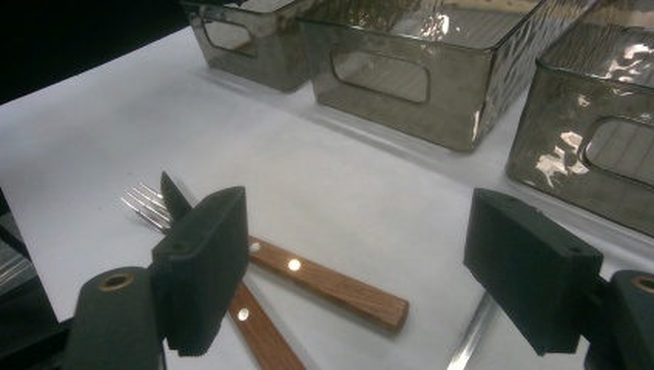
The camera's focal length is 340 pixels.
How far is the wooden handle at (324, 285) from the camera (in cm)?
16.4
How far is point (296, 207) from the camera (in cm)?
22.5
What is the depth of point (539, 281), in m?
0.072
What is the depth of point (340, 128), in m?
0.279
